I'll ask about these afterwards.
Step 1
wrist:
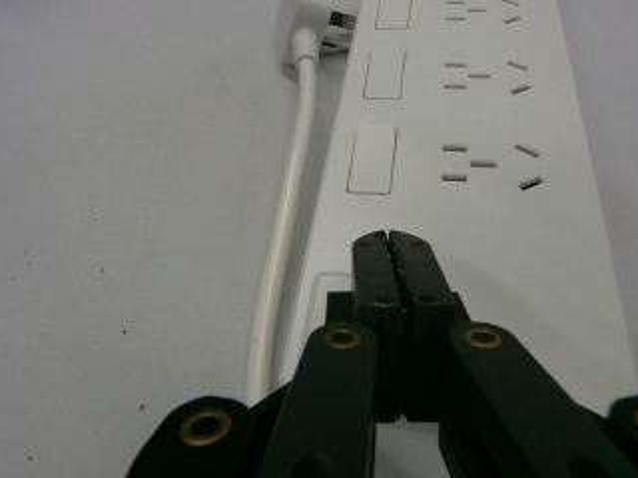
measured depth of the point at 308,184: 17 cm
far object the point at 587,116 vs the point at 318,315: The point at 587,116
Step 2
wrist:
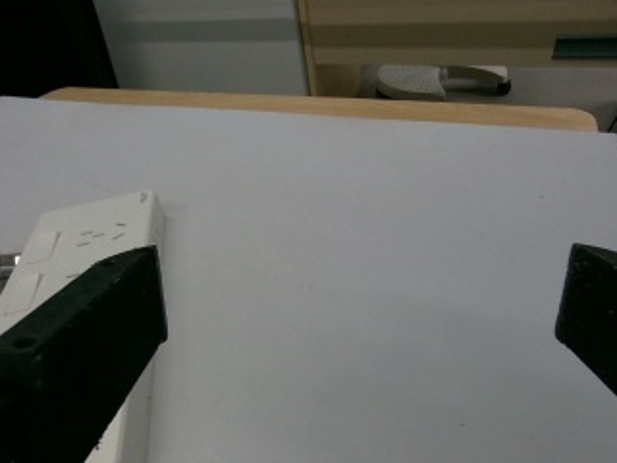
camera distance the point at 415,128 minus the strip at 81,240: 12 cm
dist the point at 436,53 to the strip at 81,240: 130 cm
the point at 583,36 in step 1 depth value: 20 cm
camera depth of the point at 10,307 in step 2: 24 cm
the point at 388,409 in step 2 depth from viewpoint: 19 cm
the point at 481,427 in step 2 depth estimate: 18 cm
